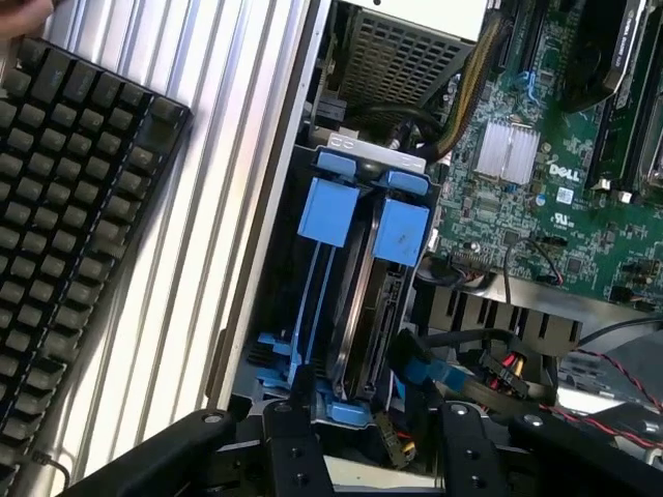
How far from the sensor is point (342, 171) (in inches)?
6.87

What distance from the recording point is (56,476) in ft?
1.052

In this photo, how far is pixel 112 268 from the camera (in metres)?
0.306

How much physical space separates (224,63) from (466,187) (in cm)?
22.0

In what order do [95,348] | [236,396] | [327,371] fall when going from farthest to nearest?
[95,348] > [327,371] > [236,396]

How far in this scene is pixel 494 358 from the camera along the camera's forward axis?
0.237m

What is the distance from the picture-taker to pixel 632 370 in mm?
279

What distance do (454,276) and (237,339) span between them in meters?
0.205

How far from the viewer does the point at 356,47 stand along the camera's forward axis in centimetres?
20.0

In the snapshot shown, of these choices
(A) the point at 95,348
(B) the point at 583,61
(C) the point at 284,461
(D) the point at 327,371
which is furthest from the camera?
(A) the point at 95,348

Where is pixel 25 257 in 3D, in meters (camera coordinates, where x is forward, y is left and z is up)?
(0.291, 0.221, -0.003)

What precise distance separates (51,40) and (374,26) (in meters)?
0.285

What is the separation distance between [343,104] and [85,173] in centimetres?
20.7

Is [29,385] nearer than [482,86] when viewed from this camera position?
No

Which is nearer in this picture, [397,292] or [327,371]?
[397,292]

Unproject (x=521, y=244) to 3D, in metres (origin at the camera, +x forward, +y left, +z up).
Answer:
(0.329, -0.155, 0.007)

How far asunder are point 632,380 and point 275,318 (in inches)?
9.91

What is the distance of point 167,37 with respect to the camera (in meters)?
0.327

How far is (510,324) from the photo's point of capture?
0.830 feet

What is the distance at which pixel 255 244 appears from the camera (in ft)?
0.534

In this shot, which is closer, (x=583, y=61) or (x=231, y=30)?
(x=583, y=61)

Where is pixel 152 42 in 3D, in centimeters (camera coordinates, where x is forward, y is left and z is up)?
(32.5, 14.4, 17.0)

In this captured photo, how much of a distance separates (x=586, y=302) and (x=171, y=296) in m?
0.349
